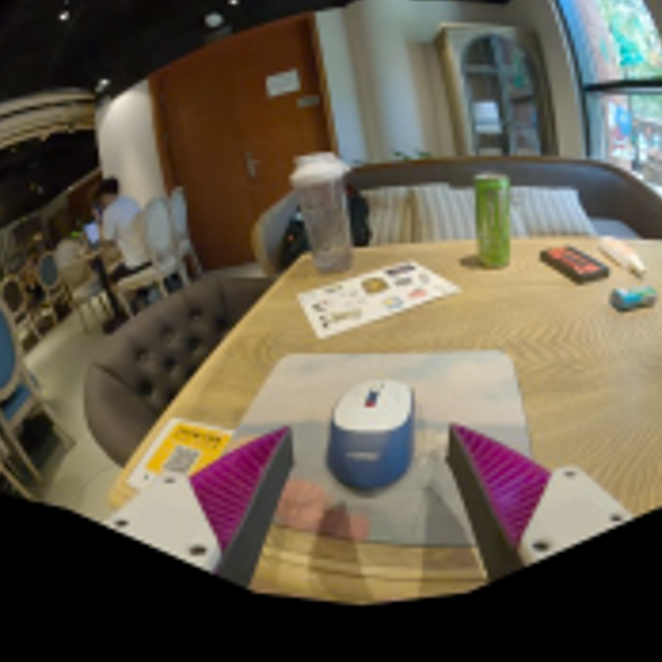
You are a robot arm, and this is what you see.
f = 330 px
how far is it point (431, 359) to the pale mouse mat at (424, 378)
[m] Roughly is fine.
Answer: About 0.03 m.
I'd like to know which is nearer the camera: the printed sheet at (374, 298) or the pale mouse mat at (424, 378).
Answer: The pale mouse mat.
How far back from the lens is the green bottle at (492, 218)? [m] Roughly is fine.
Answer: About 0.46 m.
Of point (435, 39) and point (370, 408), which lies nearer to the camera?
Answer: Point (370, 408).
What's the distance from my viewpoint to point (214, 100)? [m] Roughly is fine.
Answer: About 2.62 m.
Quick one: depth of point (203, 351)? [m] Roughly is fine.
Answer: About 0.81 m.
